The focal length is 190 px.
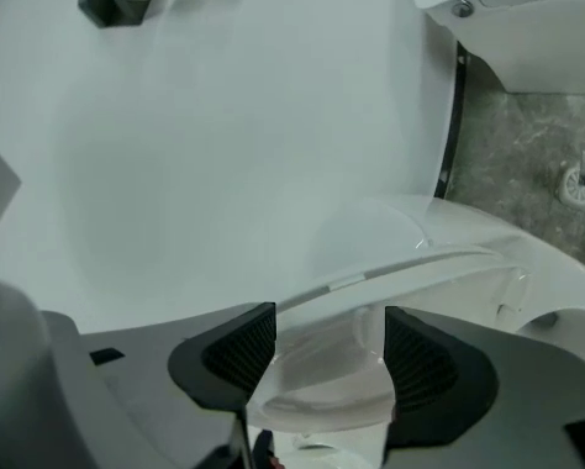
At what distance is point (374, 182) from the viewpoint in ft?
1.51

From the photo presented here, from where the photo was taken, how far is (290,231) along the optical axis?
0.44m

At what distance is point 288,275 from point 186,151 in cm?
36.7

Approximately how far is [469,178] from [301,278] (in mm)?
698

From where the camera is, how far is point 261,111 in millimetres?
317

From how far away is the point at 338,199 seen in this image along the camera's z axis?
17.67 inches

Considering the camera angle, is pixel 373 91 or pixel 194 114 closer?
pixel 194 114

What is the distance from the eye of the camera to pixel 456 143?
0.50 meters

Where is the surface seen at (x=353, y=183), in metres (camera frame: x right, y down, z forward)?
(0.154, -0.130, 0.444)

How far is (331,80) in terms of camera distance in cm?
32.3

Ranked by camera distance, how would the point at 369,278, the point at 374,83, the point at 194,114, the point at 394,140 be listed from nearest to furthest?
the point at 369,278 < the point at 194,114 < the point at 374,83 < the point at 394,140

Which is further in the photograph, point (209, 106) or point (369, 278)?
point (209, 106)

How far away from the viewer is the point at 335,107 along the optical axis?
13.83 inches

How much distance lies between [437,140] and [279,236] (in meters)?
0.61

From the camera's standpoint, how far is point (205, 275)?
0.42 meters

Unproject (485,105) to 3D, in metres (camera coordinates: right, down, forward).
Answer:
(0.677, -0.456, 0.354)

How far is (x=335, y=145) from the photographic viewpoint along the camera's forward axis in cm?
38.9

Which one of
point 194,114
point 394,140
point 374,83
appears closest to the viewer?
point 194,114

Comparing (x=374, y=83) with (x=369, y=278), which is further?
(x=374, y=83)

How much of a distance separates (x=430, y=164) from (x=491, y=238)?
461 mm

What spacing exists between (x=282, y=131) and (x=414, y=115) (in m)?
0.41

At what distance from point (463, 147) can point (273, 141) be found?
70.8cm

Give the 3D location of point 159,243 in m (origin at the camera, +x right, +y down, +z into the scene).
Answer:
(-0.277, 0.024, 0.361)
